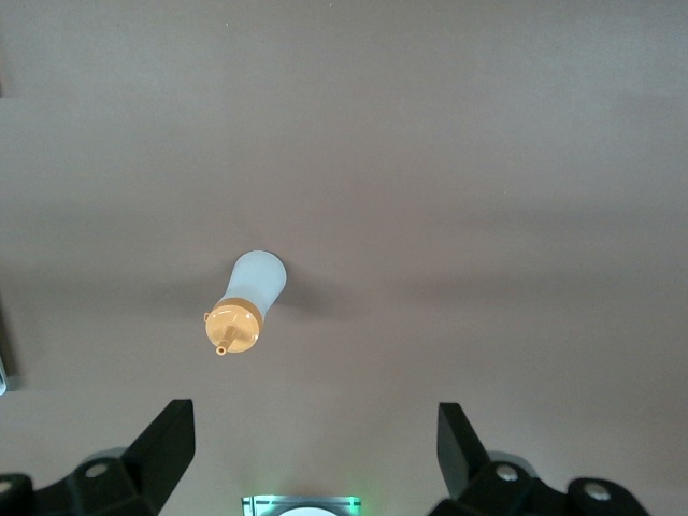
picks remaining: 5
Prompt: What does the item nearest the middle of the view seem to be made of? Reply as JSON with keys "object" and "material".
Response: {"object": "capped bottle", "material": "plastic"}

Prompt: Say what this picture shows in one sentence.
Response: A pale bottle with an orange-yellow nozzle cap lies on a plain grey surface, with black gripper fingers at the bottom corners and part of a shiny greenish-edged object between them.

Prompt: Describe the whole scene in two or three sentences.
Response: The view looks over a mostly empty, smooth grey surface with soft shadows. A light-coloured bottle with an orange-yellow cap lies left of centre, and another object is just barely in view at the left edge. Two black gripper fingers reach in from the bottom corners, with a shiny object with green-tinted edges cut off between them.

Prompt: how far from the sauce bottle at pixel (249, 300) are the gripper tips right now
Answer in mm. A rough figure will do.
Response: The straight-line distance between the gripper tips and the sauce bottle at pixel (249, 300) is 274 mm.

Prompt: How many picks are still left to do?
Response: There are 5 picks remaining.

